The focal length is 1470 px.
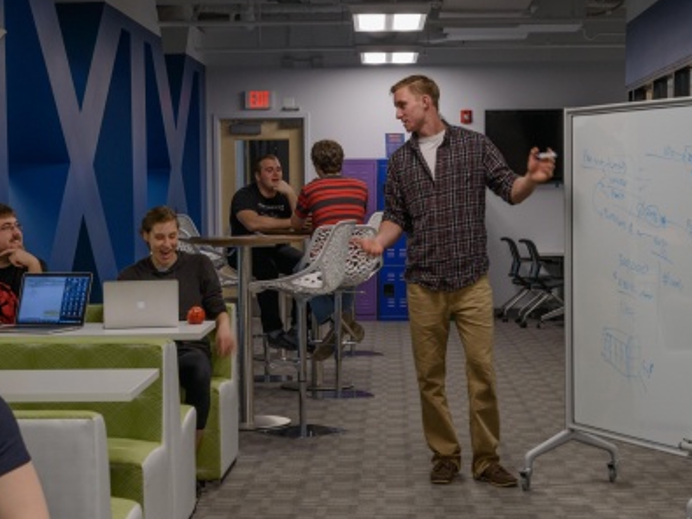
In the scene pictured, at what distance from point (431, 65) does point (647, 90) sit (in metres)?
6.12

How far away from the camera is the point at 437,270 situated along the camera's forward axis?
6.37m

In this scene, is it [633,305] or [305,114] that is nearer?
[633,305]

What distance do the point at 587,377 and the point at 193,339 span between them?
1.80 meters

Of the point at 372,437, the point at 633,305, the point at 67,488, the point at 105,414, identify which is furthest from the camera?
the point at 372,437

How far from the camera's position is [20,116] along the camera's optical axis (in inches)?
419

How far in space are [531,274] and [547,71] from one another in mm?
2959

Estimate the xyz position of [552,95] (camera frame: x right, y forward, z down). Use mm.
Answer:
(2447, 17549, -1938)

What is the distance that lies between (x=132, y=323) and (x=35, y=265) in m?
0.67

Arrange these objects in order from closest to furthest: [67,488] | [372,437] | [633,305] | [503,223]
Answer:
1. [67,488]
2. [633,305]
3. [372,437]
4. [503,223]

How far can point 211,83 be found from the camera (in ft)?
58.6

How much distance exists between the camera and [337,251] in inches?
315

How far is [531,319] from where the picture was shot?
1620 cm

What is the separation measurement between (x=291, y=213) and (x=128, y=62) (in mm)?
3311

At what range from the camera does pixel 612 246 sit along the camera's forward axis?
20.4 ft

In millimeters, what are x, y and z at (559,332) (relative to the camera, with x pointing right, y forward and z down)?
(2136, 14733, 727)

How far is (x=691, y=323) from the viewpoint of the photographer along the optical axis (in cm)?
581

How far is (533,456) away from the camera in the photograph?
645 centimetres

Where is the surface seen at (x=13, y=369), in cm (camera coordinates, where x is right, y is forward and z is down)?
(-113, 497, 37)

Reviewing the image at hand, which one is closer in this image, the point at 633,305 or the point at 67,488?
the point at 67,488

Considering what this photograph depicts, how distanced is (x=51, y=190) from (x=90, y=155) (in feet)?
2.71

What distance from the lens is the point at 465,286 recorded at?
636 centimetres

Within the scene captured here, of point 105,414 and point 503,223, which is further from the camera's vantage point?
point 503,223
